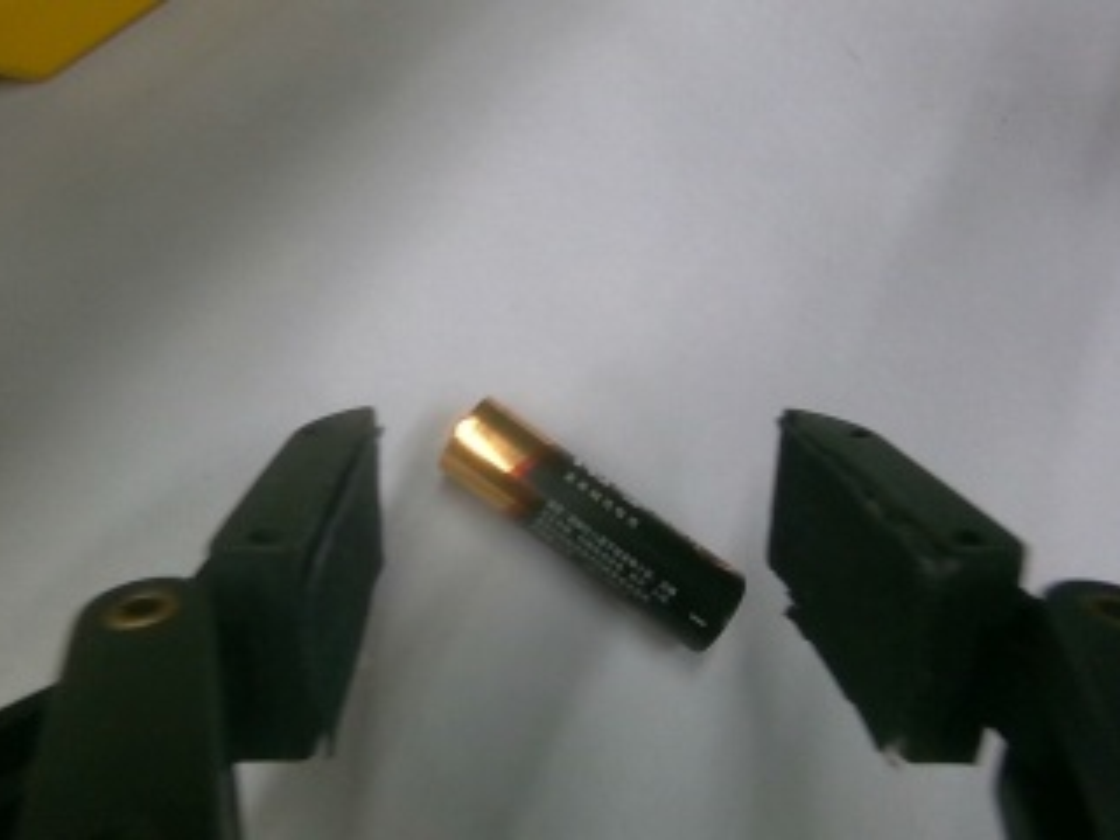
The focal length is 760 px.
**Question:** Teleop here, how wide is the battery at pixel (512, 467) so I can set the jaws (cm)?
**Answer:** 1.3 centimeters

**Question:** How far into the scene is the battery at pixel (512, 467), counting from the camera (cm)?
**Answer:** 11.6 centimeters

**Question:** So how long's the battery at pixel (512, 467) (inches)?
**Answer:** 1.9 inches

